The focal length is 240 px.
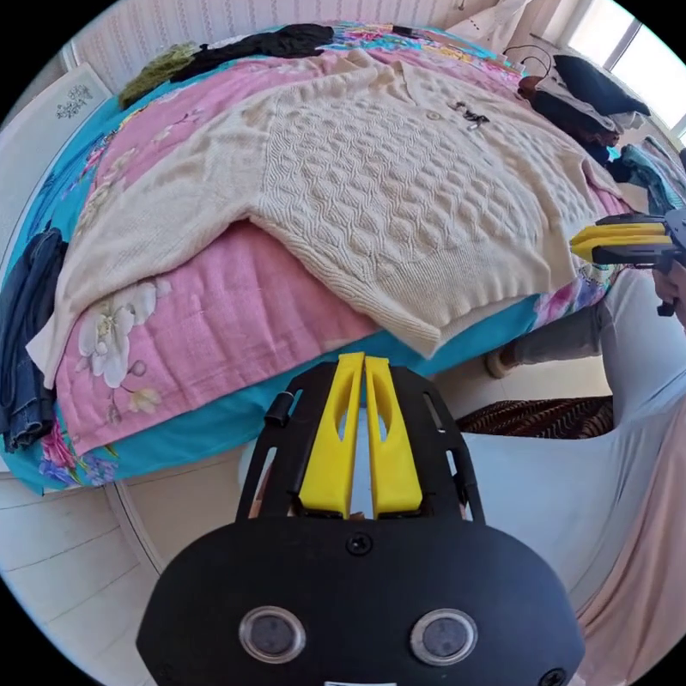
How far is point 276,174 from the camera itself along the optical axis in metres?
0.234

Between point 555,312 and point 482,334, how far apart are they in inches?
7.58

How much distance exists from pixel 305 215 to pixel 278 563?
0.824 ft

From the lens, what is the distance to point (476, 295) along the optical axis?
0.780 ft

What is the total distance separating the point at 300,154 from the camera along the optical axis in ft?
0.807

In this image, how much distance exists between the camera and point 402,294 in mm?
226

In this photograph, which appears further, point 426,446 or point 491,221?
point 491,221

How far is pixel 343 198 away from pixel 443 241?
11.4 cm

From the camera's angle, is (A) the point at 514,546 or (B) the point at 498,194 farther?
(B) the point at 498,194

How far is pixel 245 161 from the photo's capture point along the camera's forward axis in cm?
24.2

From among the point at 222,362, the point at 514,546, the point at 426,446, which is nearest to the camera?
the point at 514,546

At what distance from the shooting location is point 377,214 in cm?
23.2

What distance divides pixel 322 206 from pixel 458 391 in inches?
31.91

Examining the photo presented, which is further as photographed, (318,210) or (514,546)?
(318,210)

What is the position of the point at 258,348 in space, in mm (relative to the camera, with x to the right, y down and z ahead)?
(-81, 4, 223)

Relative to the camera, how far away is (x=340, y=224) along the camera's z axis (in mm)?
223

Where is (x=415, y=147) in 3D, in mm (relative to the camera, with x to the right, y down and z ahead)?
(93, -273, 262)

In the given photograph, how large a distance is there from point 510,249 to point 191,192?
0.393 metres

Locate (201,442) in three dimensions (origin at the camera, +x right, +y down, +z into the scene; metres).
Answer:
(-0.179, 0.120, 0.259)

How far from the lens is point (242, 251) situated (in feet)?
0.751

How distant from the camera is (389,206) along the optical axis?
0.775 feet

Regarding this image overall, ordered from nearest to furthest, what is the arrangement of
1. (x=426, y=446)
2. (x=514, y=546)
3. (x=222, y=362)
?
(x=514, y=546) < (x=426, y=446) < (x=222, y=362)

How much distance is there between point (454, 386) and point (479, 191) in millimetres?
726
